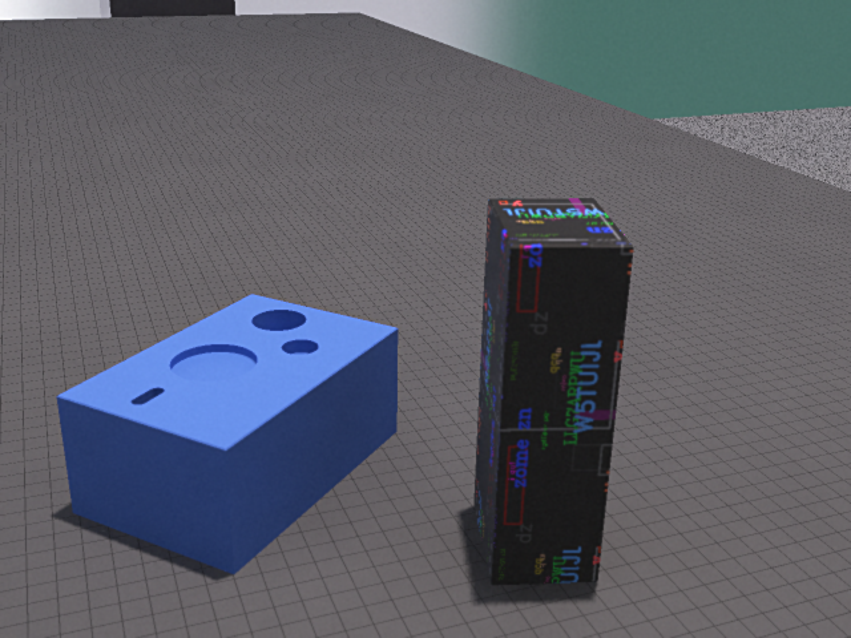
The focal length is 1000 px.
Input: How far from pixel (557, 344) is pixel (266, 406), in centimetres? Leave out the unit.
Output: 12
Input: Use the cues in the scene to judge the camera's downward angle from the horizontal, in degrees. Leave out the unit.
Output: 23
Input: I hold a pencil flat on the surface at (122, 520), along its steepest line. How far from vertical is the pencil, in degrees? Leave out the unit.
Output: 0
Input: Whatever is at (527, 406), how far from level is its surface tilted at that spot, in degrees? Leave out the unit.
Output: 90
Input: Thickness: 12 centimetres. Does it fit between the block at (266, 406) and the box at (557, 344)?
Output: No.
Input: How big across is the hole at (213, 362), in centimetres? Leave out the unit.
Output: 3
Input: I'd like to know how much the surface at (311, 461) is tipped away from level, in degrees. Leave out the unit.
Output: 90
